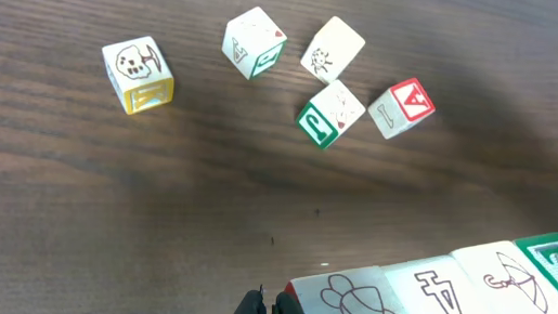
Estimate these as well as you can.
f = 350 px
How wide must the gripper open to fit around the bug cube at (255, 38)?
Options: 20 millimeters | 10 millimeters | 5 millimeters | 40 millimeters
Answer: 40 millimeters
